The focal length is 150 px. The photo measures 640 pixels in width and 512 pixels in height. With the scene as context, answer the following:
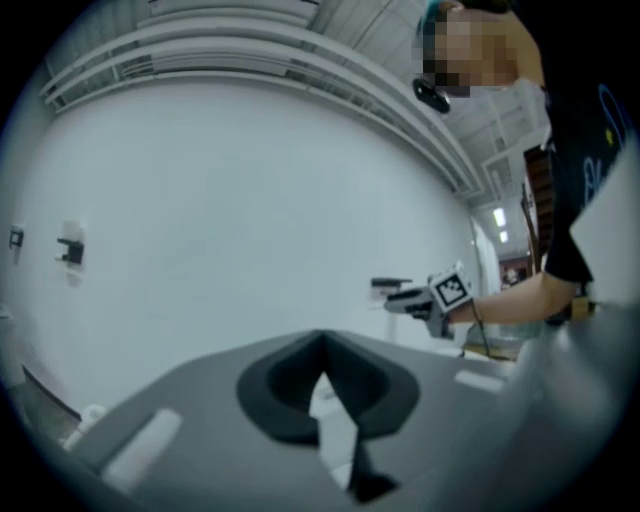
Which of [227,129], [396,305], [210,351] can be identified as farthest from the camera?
[227,129]

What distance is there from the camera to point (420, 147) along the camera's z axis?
133.1cm

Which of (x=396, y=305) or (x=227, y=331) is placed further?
(x=227, y=331)

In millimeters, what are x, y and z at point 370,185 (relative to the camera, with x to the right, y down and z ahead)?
(348, -499, 996)

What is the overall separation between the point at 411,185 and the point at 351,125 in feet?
2.64

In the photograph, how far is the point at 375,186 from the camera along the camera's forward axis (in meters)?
1.02

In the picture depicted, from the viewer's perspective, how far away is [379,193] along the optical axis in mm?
1023

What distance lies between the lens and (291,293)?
0.63 m

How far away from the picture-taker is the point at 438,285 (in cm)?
24.6

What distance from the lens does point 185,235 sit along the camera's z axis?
0.49 metres

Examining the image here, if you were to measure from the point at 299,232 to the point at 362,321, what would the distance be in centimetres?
56.8

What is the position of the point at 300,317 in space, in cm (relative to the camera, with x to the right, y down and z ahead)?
(-9.3, 27.3, 62.7)

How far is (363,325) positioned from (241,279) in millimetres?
645

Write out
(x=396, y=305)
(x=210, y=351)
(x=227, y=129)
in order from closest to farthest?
(x=396, y=305)
(x=210, y=351)
(x=227, y=129)

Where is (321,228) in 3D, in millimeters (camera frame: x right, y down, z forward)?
(-2, -135, 755)

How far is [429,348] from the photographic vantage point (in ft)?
3.24

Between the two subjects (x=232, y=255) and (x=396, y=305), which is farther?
(x=232, y=255)

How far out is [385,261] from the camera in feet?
2.98

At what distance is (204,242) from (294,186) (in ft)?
1.64

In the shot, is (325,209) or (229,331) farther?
(325,209)

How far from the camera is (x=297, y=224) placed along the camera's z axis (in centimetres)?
70.4

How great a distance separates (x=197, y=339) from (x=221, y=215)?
51.2 centimetres

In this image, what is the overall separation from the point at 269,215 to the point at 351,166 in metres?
0.69
